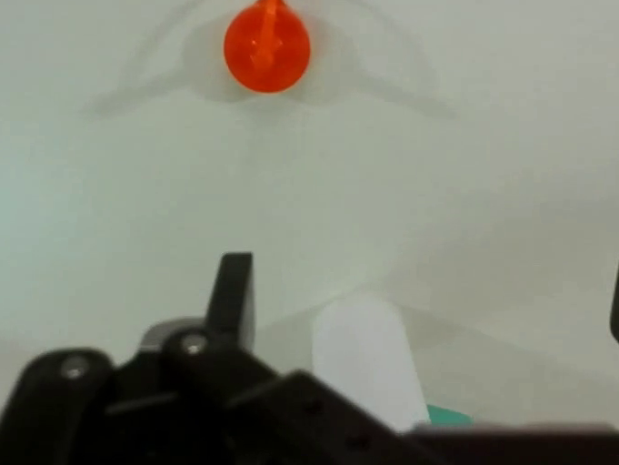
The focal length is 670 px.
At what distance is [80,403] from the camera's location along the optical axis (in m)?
0.100

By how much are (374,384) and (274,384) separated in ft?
0.706

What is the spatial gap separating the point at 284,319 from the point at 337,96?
0.440ft

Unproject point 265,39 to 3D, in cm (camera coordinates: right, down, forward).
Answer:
(-1.9, -8.6, 29.5)

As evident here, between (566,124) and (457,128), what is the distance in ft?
0.185

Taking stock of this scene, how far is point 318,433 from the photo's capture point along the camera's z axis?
8.8 cm

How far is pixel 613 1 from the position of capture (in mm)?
319

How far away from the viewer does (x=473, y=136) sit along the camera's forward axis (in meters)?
0.345

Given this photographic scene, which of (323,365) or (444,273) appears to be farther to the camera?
(444,273)

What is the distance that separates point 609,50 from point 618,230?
3.94 inches

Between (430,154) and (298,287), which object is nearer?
(430,154)

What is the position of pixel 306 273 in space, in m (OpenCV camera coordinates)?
(-0.002, 0.023, 0.376)

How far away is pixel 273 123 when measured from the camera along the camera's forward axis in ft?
1.115

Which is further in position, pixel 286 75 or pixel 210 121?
pixel 210 121

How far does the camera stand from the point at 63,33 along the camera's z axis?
1.045 feet

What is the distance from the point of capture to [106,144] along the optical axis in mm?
342

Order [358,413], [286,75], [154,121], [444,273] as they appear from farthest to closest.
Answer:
[444,273] → [154,121] → [286,75] → [358,413]

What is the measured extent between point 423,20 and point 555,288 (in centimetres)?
17.2

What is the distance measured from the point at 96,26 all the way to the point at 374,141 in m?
0.148

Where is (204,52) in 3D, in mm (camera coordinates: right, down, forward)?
(-51, -89, 324)

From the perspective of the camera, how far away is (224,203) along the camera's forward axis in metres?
0.357

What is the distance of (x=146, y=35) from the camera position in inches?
12.60

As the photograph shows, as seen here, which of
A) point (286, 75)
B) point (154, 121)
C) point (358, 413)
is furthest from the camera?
point (154, 121)
